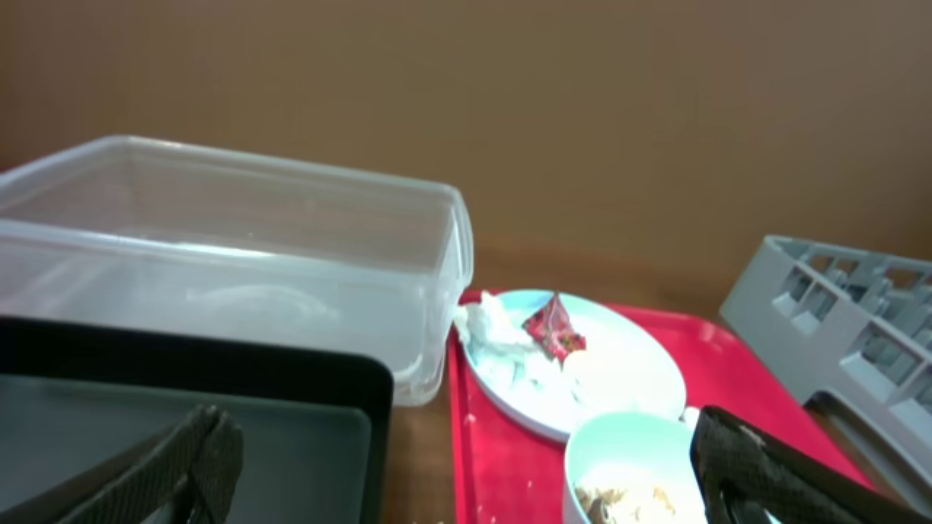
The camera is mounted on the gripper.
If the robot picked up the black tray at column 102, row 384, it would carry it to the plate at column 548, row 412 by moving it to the right in the frame.
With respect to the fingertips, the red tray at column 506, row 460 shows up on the right side of the frame.
